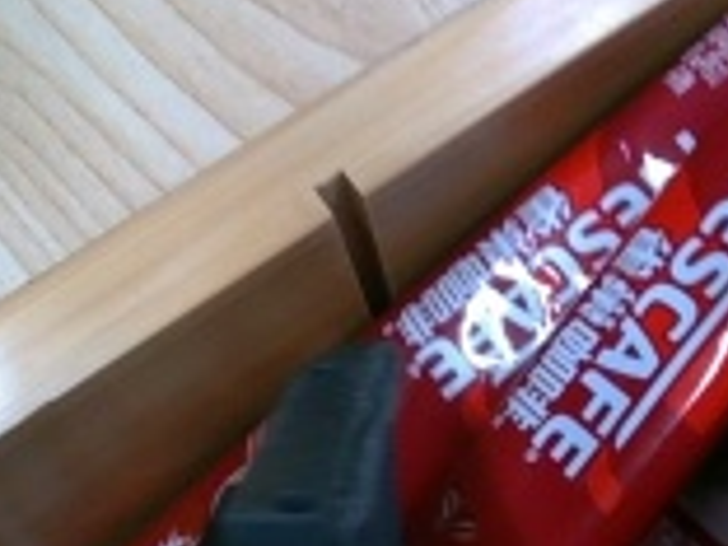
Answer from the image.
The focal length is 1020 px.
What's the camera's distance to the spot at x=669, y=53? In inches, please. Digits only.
4.3

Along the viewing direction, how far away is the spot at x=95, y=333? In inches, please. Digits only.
3.8

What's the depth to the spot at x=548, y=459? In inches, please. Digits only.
3.7

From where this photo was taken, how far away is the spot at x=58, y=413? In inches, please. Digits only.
3.8

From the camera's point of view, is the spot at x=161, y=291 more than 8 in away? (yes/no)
no

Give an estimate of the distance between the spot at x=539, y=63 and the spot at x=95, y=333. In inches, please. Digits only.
1.9

